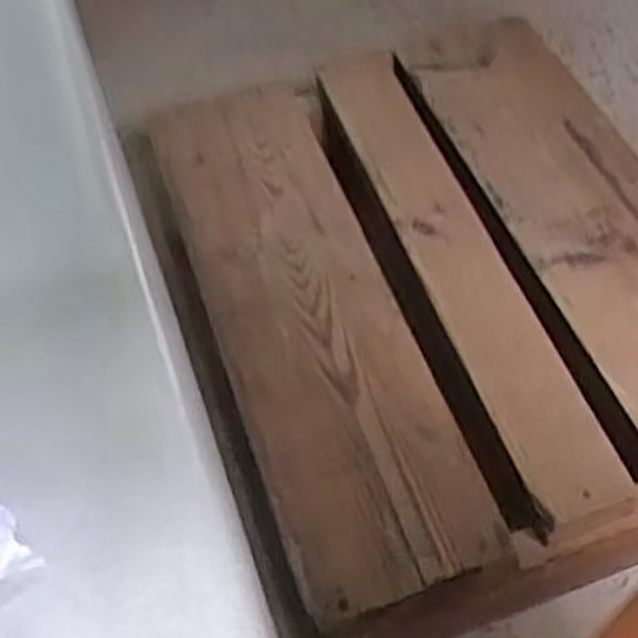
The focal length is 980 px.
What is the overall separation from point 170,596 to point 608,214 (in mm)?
1164

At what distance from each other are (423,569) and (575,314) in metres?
0.43

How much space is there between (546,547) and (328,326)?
44.1 cm

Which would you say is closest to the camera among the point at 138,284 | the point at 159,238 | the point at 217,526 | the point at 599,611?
the point at 217,526

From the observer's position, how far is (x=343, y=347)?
1339mm

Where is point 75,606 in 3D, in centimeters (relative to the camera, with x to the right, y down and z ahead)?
(-9.6, 11.4, 39.5)

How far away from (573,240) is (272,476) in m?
0.55

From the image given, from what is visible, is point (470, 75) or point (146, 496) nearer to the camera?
point (146, 496)

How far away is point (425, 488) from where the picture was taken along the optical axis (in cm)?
116.3

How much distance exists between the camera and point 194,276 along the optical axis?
1467mm

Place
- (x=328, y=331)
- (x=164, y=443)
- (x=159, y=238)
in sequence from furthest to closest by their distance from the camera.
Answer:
(x=159, y=238), (x=328, y=331), (x=164, y=443)

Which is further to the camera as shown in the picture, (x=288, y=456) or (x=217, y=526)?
(x=288, y=456)

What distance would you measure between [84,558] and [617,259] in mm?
1092

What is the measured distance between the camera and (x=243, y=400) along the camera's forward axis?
132.0cm

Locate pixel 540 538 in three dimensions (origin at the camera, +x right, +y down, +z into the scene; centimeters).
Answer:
(26.0, 25.9, 111.8)

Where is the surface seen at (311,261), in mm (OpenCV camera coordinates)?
(-7, -80, 1461)

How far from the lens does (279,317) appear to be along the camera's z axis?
4.588 feet

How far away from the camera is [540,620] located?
118.7cm

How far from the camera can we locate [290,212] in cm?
156.5

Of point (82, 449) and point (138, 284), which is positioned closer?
point (82, 449)

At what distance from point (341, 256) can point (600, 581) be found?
0.60 meters

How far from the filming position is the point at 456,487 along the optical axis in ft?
3.76

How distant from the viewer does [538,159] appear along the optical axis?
59.45 inches
